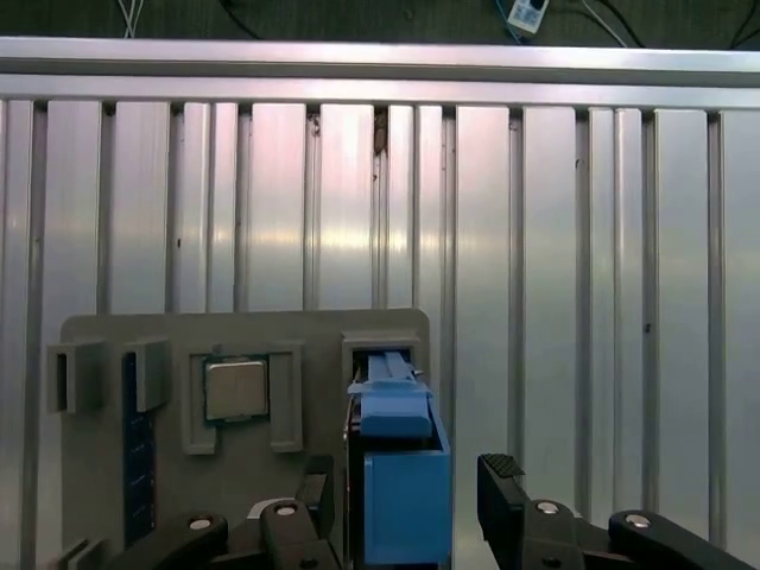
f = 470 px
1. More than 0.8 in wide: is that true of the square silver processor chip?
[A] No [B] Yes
B
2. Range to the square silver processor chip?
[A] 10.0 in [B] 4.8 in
A
